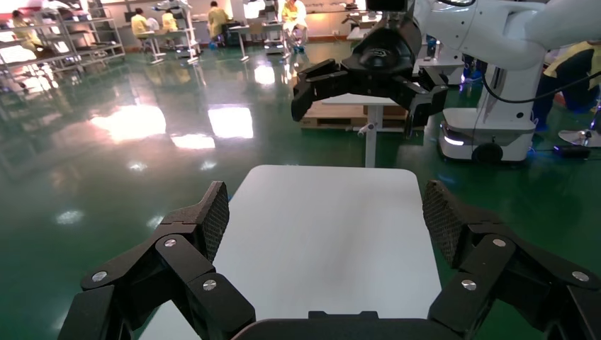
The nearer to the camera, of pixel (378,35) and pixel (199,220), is pixel (199,220).
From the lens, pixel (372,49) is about 0.325 metres away.
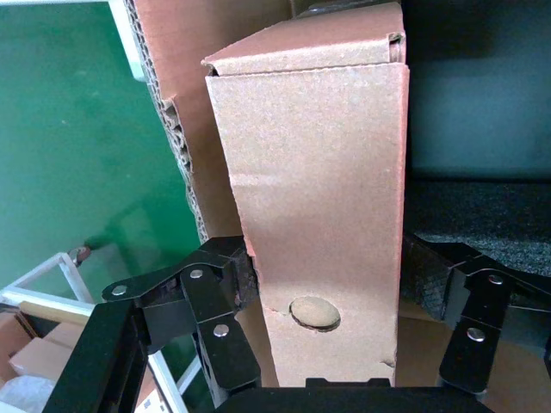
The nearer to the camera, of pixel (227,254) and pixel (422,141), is pixel (227,254).
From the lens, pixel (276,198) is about 0.124 metres away.
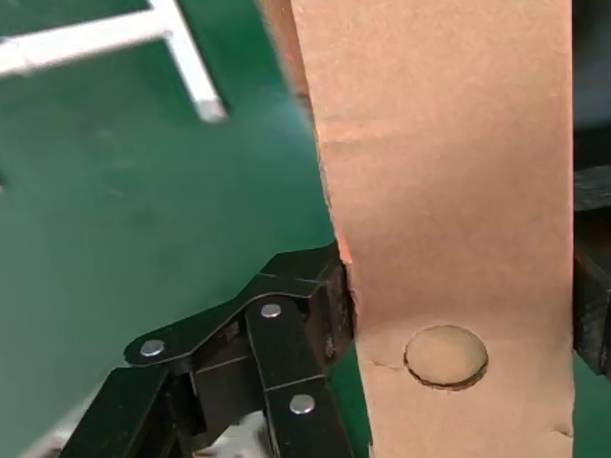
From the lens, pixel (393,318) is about 0.144 metres away.
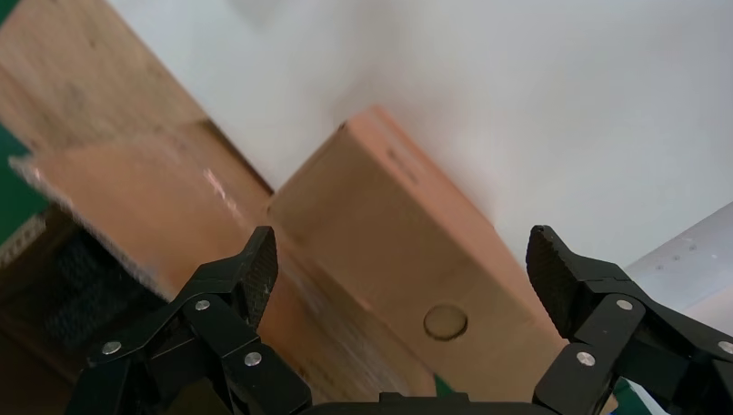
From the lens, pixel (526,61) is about 0.330 metres away.
